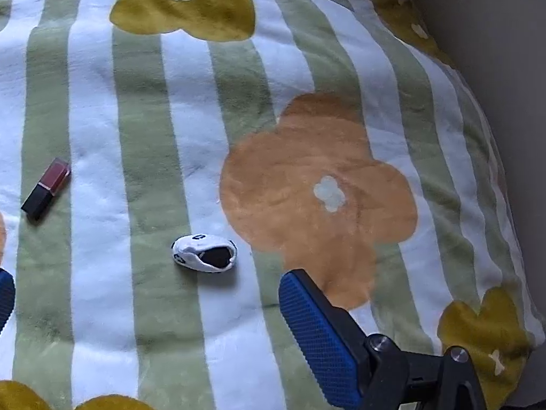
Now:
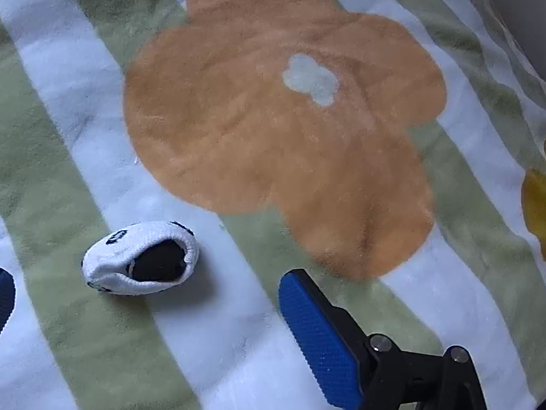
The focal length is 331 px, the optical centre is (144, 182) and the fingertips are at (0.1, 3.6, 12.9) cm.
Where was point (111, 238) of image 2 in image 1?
[196, 236]
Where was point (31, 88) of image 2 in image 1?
[172, 133]
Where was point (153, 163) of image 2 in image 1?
[227, 206]
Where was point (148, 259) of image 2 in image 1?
[212, 253]
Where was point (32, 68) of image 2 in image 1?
[176, 120]
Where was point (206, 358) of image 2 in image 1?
[216, 319]
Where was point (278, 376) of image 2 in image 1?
[251, 340]
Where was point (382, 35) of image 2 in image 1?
[389, 180]
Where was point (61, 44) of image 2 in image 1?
[198, 113]
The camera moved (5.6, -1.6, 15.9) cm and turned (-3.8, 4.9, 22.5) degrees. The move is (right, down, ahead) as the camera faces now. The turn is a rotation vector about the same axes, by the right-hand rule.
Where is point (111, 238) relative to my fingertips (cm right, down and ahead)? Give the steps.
In image 1: (196, 236)
Lens distortion: small
Without the rotation = (196, 236) rotated by (3.8, -4.9, -22.5) degrees = (180, 196)
Parallax in x = 180 - 111 = 69 px
Pixels from centre = 180 - 144 = 36 px
Depth = (focal length · move right - pixels from centre · move ahead) / parallax = (331 · 5.6 - 36 · 15.9) / 69 = (1853.6 - 572.4) / 69 = 1281.2 / 69 = 18.6 cm
Right of the camera = (x - centre x) · depth / focal length = (111 - 144) · 18.6 / 331 = -1.9 cm
Down from the camera = (y - centre y) · depth / focal length = (238 - 182) · 18.6 / 331 = 3.1 cm
From the fingertips = (right, down, depth) - fingertips = (-1.9, 3.1, 18.6) - (0.1, 3.6, 12.9) = (-2.0, -0.5, 5.7) cm
Between the fingers? no
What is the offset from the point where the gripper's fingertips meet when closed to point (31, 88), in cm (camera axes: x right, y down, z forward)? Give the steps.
In image 1: (172, 133)
Lens distortion: too large to triangulate
Depth by eye ≈ 23.4 cm
Right of the camera ≈ -8.5 cm
Down from the camera ≈ -7.1 cm
From the fingertips = (right, down, depth) - fingertips = (-8.5, -7.1, 23.4) - (0.1, 3.6, 12.9) = (-8.6, -10.7, 10.5) cm
Between the fingers? no
